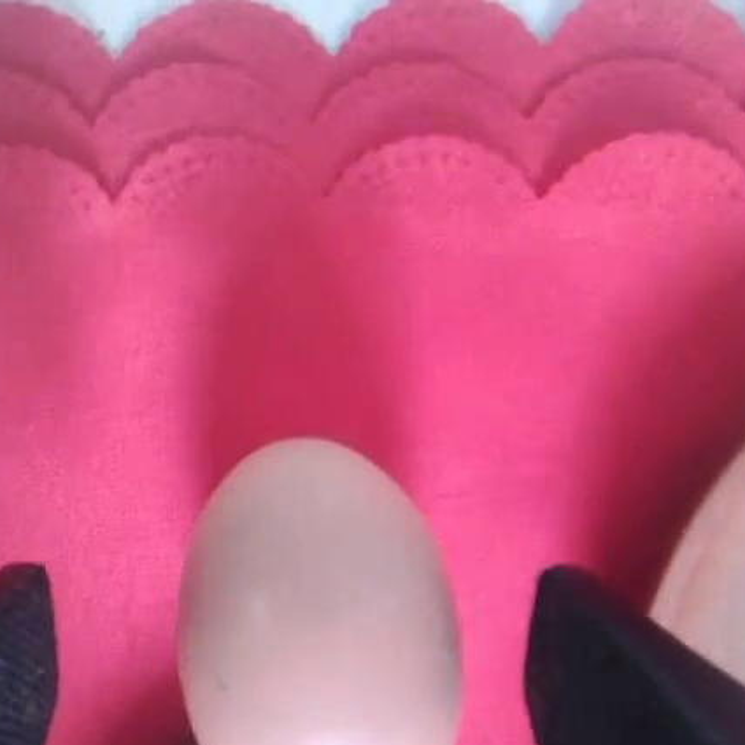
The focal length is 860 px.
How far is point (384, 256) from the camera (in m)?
0.15
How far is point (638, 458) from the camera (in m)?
0.15
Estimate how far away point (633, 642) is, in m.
0.09
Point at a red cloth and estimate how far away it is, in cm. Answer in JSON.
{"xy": [481, 255], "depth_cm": 15.0}
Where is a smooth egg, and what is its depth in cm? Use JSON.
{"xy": [321, 631], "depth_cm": 10.8}
